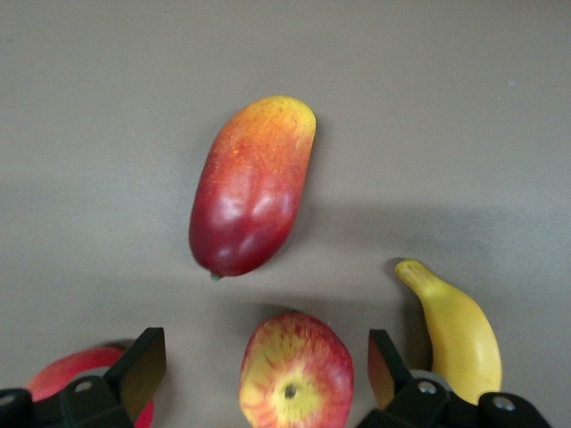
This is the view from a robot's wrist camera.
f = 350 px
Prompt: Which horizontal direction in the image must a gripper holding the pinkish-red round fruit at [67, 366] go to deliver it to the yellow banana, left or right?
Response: right

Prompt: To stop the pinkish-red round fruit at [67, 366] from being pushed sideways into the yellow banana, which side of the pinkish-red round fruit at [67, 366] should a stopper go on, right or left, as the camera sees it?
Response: right

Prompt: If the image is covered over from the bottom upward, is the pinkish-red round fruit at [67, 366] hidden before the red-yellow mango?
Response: yes

